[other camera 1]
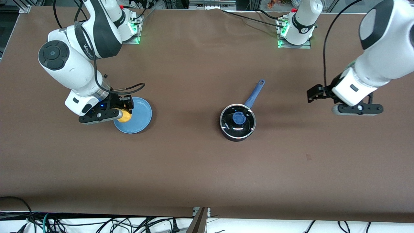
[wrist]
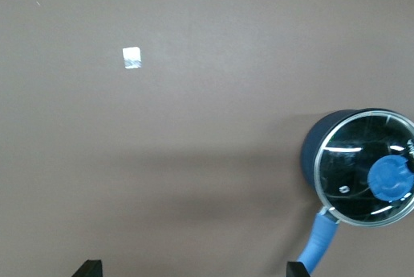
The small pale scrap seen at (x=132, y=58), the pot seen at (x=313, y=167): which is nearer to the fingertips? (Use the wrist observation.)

the pot

